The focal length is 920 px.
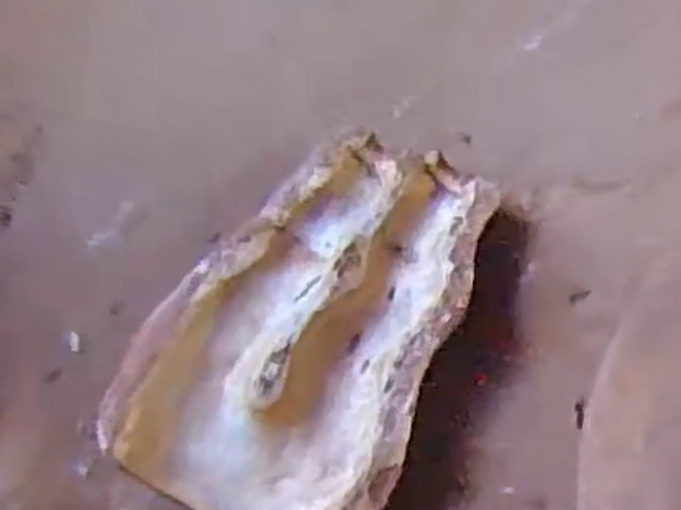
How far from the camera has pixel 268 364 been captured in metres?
0.723

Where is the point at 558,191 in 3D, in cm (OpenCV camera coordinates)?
(20.5, -6.0, 84.4)

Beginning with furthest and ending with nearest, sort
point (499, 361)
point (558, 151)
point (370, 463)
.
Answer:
point (558, 151) > point (499, 361) > point (370, 463)

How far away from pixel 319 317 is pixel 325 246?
0.261ft

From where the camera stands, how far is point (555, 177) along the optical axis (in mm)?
854

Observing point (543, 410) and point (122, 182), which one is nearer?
point (543, 410)

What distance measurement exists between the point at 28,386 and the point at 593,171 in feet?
1.739

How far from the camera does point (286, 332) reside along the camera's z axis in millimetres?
729

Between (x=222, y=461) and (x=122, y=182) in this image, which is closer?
(x=222, y=461)

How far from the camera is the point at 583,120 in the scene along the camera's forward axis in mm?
887

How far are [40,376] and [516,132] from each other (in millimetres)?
476

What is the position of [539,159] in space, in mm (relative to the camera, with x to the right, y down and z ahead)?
(191, -91, 866)

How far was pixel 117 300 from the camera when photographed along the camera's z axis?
84.1 cm

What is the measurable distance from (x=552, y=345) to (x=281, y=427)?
0.232m

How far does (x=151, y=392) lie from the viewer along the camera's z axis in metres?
0.732

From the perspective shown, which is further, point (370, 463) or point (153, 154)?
point (153, 154)

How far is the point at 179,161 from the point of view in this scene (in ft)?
3.146

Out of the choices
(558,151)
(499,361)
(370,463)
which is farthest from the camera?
(558,151)

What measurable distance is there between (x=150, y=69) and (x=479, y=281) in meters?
0.446

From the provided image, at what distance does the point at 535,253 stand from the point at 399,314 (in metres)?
0.128

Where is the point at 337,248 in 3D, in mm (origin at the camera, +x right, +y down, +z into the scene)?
(-1, -5, 794)

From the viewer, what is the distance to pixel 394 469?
69.0cm

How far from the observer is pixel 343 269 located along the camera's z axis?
764 mm
